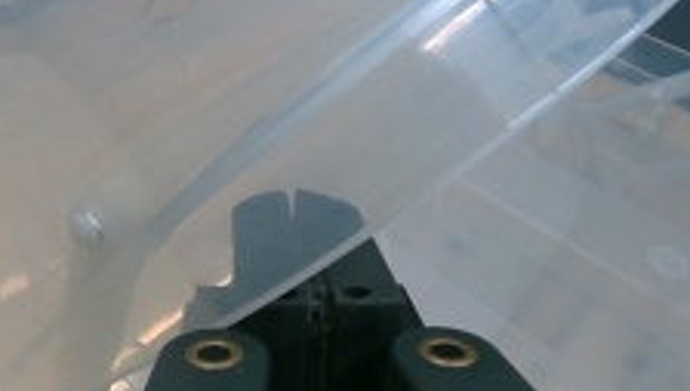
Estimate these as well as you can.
Question: How much distance separates the camera from the surface at (328, 297)? I need it in m.
Answer: In camera coordinates, the surface at (328, 297) has a depth of 0.086 metres.

Question: How far is the surface at (328, 297) from the surface at (278, 309)? I need it in m.
Answer: Straight-line distance, the surface at (328, 297) to the surface at (278, 309): 0.007 metres.

Question: What's the 3D distance the surface at (263, 337) to the surface at (445, 386)? I need it in m.
Answer: The segment joining the surface at (263, 337) and the surface at (445, 386) has a length of 0.024 metres.

